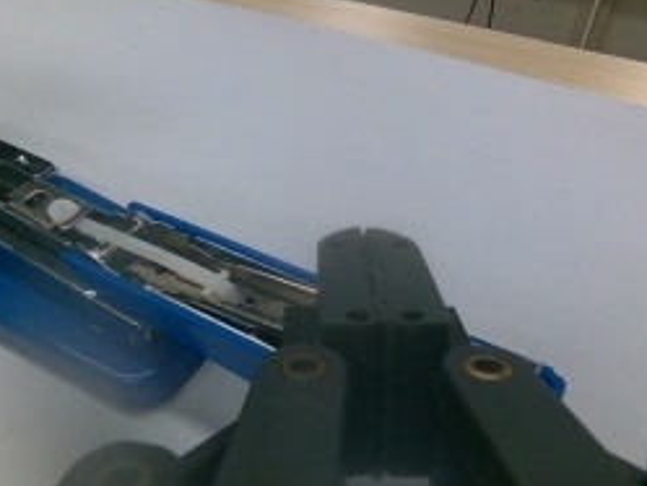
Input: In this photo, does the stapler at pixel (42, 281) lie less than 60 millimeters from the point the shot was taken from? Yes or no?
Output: no
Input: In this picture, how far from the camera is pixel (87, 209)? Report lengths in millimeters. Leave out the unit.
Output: 148
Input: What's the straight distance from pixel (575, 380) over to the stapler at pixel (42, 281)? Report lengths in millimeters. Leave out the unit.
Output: 144
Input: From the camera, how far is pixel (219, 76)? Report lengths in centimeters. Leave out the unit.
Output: 27.3
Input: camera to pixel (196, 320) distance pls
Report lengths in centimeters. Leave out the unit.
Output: 12.1
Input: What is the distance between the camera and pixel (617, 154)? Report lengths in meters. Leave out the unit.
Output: 0.226
